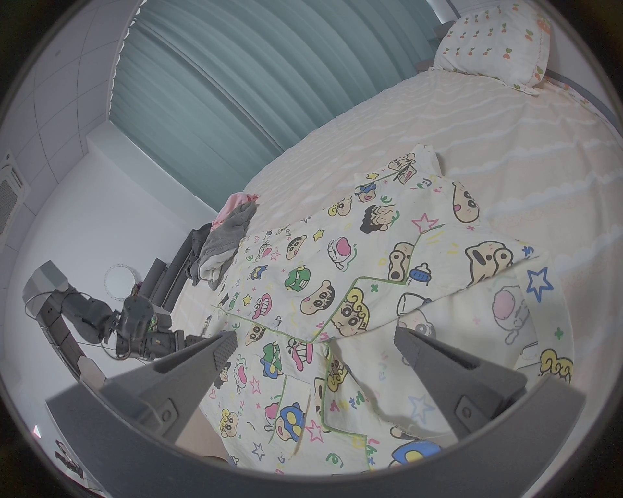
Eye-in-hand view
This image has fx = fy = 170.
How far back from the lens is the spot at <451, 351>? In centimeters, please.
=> 5 centimeters.
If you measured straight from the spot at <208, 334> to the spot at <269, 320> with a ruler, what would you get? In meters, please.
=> 0.24 meters.
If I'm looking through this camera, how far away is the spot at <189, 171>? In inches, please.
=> 72 inches.
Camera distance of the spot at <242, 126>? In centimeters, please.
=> 131 centimeters.
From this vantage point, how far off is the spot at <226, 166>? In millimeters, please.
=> 1717 millimeters.
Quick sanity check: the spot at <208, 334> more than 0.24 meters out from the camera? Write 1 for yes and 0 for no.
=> 1
